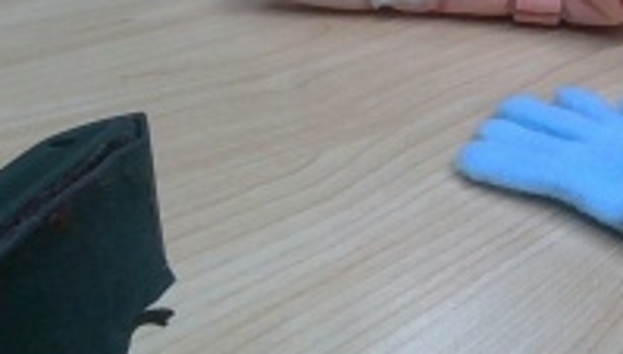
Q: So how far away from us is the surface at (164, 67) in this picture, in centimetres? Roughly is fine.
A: 29 centimetres
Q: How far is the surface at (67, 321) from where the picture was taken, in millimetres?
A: 80 millimetres
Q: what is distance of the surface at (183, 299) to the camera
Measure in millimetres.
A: 184 millimetres
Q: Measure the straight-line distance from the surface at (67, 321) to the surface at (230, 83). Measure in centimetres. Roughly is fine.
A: 21 centimetres
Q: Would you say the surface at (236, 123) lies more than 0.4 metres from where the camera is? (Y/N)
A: N
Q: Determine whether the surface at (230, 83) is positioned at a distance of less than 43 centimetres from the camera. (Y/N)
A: Y
